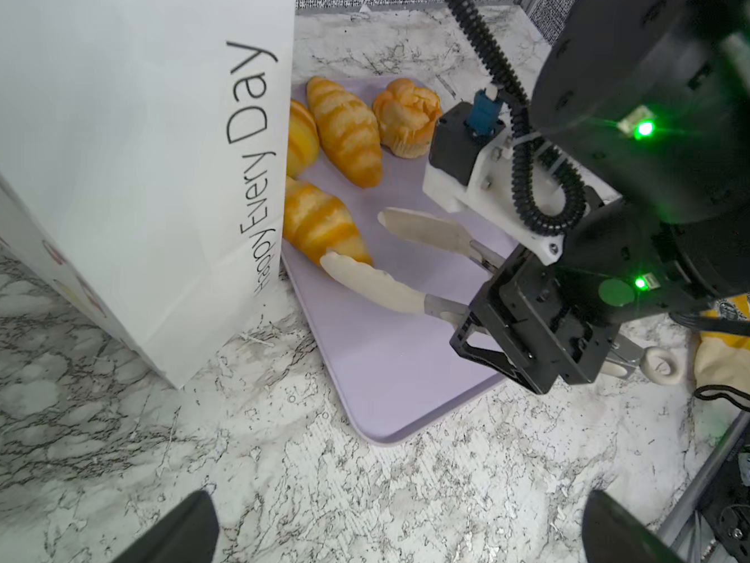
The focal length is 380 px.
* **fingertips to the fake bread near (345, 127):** 4.7 cm left, then 6.0 cm up, then 36.2 cm forward
